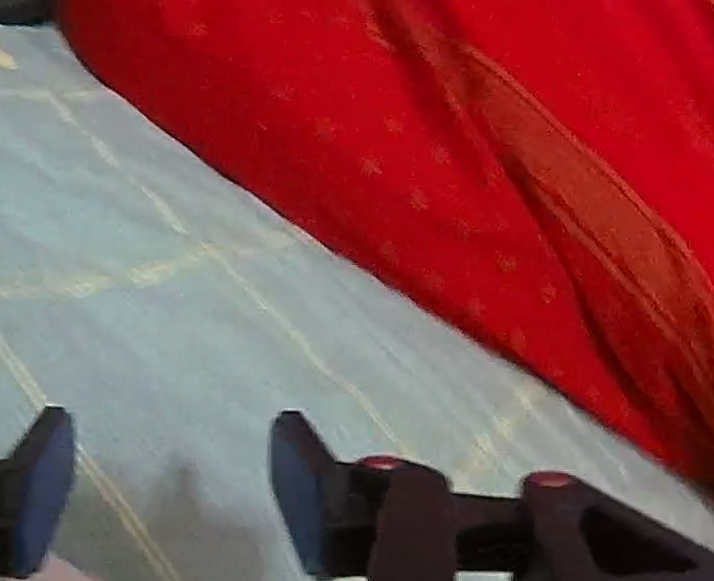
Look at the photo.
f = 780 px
Please verify whether the lens is less than 87cm from the red quilt near (445, 41).
(1) Yes
(2) No
(1) Yes
Please report the distance between the lens and pixel (203, 142).
(1) 30.2cm
(2) 46.7cm
(2) 46.7cm
Report the point-to-point distance between the red quilt near (445, 41) and pixel (203, 142).
(1) 16.5cm
(2) 35.0cm
(3) 24.0cm
(1) 16.5cm
Where along the depth axis is pixel (507, 134), counting from the camera?
(1) 20.6cm
(2) 44.9cm
(2) 44.9cm
How far off is pixel (624, 485) from whoever took this picture?
(1) 12.2cm
(2) 45.9cm
(3) 19.0cm
(4) 29.5cm
(2) 45.9cm
how far pixel (137, 113) from pixel (507, 134)
(1) 44.0cm
(2) 12.3cm
(3) 6.5cm
(4) 23.2cm
(4) 23.2cm
Give me the range from the camera to pixel (475, 83).
(1) 45.6cm
(2) 26.5cm
(3) 15.3cm
(1) 45.6cm
